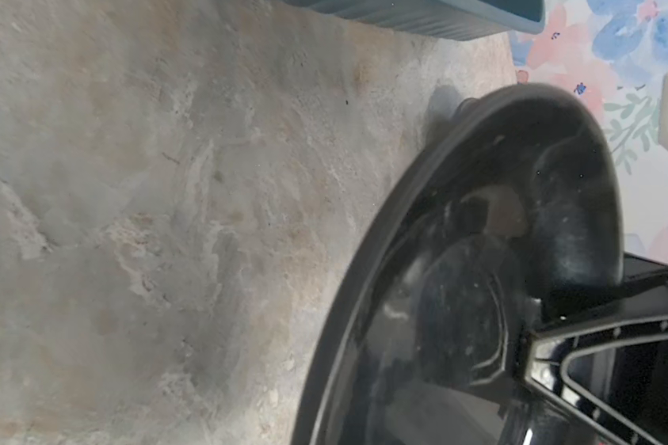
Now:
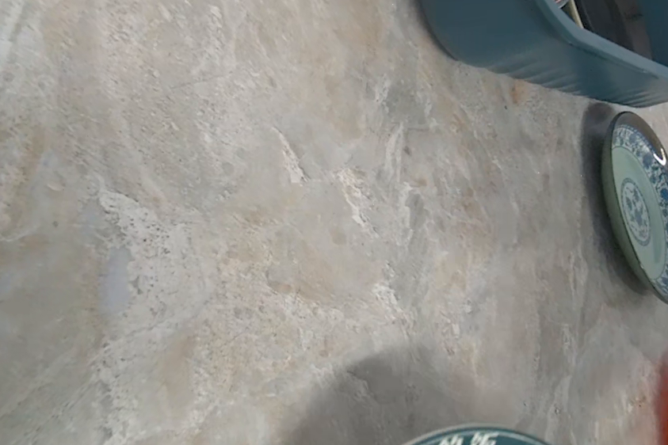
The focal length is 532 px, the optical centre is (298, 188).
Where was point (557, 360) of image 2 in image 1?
hidden
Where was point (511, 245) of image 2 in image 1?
[345, 269]
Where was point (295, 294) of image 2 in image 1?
[26, 432]
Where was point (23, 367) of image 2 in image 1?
out of view
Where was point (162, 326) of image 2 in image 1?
out of view
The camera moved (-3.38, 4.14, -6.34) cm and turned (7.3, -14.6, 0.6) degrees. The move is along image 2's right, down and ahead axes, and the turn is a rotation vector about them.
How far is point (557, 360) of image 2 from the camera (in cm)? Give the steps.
Same point in image 1: hidden, so can't triangulate
Depth by eye ≈ 32.0 cm
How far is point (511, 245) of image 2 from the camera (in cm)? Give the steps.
Same point in image 1: (345, 269)
Lens distortion: small
Without the rotation = (345, 269) rotated by (-7.3, 14.6, -0.6) degrees = (493, 346)
Parallax in y = 346 - 245 = 101 px
Pixels from centre = 346 - 188 = 158 px
Depth = (focal length × move down - pixels from centre × move ahead) / parallax = (532 × 4.14 - 158 × (-6.34)) / 101 = (2202.48 - (-1001.72)) / 101 = 3204.2 / 101 = 31.7 cm
